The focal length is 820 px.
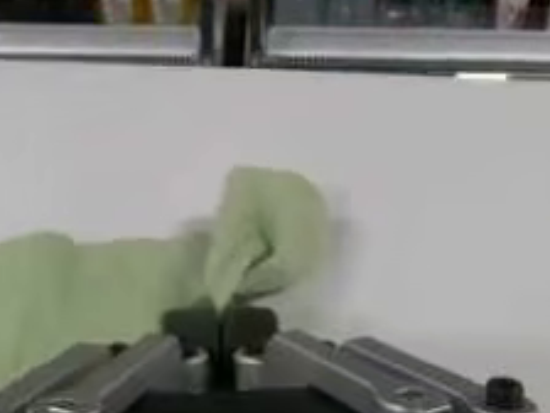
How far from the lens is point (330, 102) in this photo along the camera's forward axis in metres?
0.296

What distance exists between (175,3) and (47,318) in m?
0.966

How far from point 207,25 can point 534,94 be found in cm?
82.8

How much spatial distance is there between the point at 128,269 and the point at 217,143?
53 millimetres

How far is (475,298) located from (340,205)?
51mm

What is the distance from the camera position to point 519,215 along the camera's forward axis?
25.1cm

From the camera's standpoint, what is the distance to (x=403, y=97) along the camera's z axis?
299mm

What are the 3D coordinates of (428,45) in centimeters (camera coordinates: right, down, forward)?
(20.7, -21.9, 111.7)

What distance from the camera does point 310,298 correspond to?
22.6cm

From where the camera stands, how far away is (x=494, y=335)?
0.214 m

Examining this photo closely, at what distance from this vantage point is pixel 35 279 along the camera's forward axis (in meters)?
0.245

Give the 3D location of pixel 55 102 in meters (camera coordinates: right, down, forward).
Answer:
(-0.080, -0.038, 0.291)

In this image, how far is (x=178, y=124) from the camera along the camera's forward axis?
0.927 feet

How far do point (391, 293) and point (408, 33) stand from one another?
3.117ft

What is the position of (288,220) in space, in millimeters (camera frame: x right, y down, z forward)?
(3, 4, 234)

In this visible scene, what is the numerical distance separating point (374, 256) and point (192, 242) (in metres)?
0.053

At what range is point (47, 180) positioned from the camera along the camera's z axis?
25.6 cm

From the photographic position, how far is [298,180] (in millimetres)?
243
